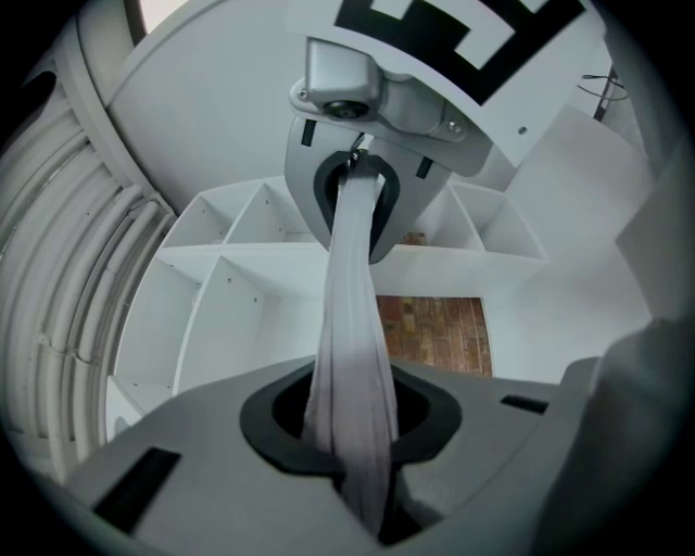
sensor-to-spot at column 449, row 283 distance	40.8 cm.
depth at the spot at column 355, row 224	9.7 cm.
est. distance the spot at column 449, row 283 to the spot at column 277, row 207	60.5 cm.
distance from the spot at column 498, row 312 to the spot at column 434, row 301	22.4 cm.
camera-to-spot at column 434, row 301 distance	56.5 cm.
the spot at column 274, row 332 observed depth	46.1 cm.
